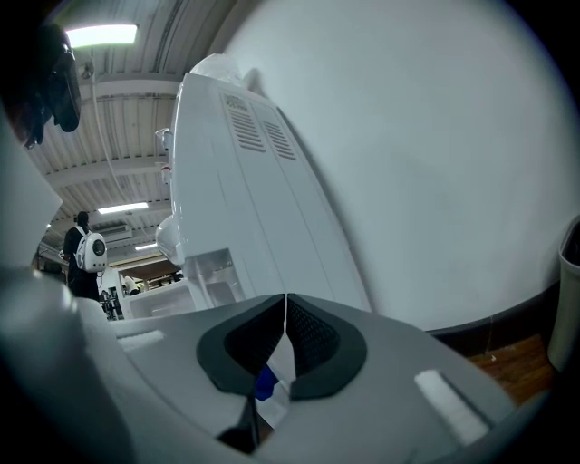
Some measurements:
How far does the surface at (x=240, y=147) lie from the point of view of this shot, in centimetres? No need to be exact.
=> 19cm from the camera.
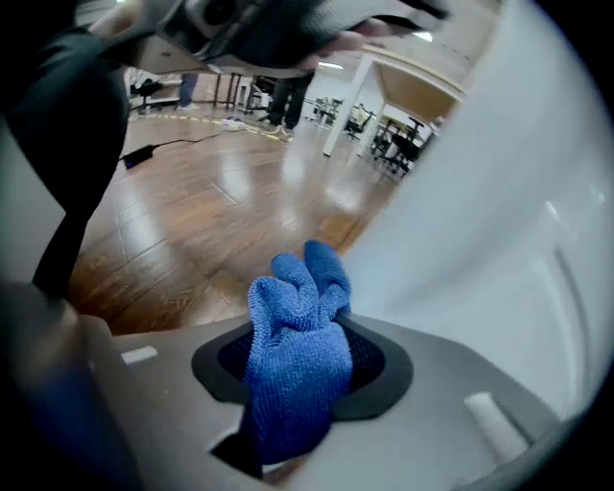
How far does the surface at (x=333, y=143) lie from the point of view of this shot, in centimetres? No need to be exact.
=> 85cm from the camera.
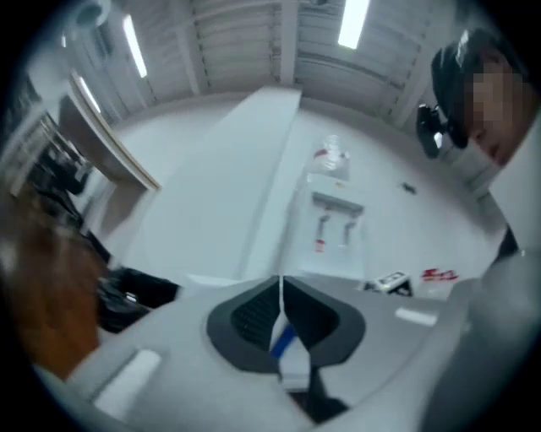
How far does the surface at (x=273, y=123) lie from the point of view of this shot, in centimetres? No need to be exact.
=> 79cm from the camera.
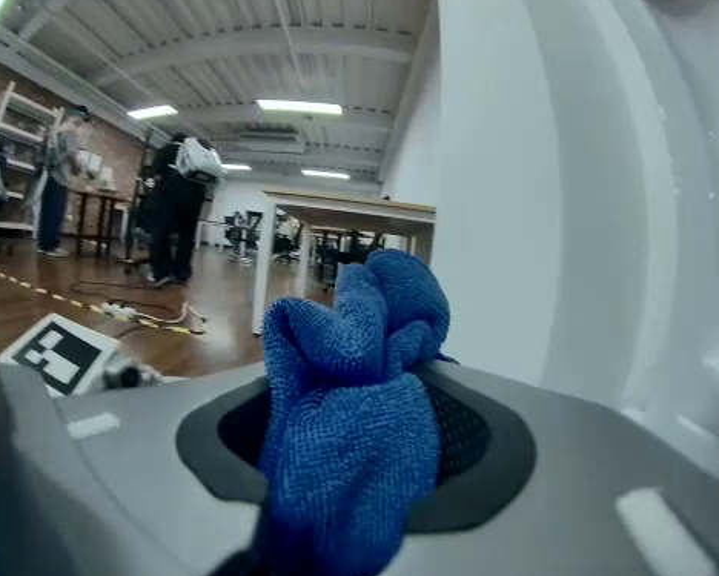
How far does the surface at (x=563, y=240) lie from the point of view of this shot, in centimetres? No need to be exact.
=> 23cm from the camera.
